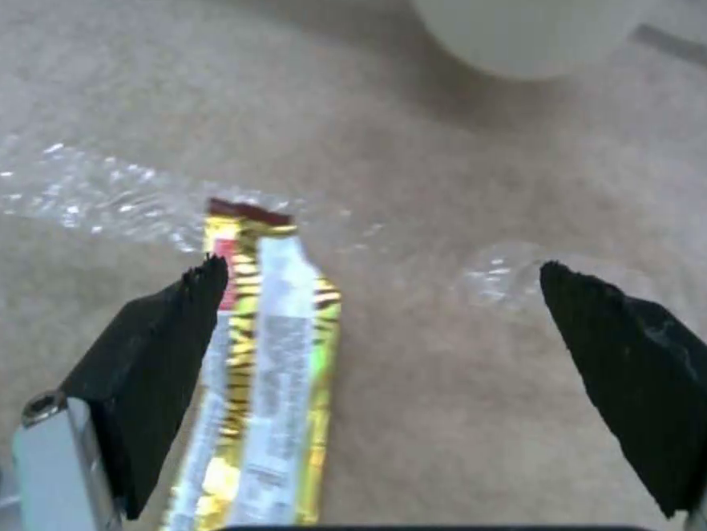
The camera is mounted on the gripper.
If I'm looking through this camera, how far away is the spot at pixel (151, 350)? Looks like 7.8 centimeters.
Tell me the distance from the viewpoint to the spot at pixel (277, 291). Roughly 23.8 centimeters from the viewpoint.
What is the distance between the camera and the spot at pixel (223, 65)? Approximately 34.2 centimeters.
Compared with the spot at pixel (236, 25), is the spot at pixel (300, 261) closer to the camera? (Y/N) Y
For this image, is the spot at pixel (544, 232) less than 20 centimeters away from the camera? (Y/N) N
Is the spot at pixel (303, 65) nearer than 20 centimeters to the camera or not? (Y/N) N
